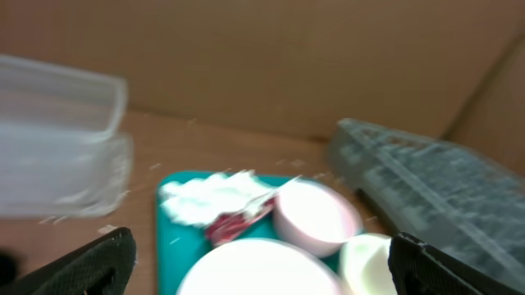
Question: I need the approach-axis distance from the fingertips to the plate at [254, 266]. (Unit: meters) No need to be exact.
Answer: 0.14 m

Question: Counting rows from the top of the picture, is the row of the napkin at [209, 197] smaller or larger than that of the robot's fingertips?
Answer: Smaller

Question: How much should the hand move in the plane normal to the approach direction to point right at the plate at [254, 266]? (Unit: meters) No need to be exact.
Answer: Left 0.01 m, down 0.18 m

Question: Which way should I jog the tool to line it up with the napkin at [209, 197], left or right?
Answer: Left

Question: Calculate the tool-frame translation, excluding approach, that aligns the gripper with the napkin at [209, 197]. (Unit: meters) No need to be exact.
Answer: Left 0.07 m, down 0.14 m

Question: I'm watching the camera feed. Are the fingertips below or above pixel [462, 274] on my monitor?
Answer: Above

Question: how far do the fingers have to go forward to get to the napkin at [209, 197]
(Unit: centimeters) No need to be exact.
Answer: 21 cm

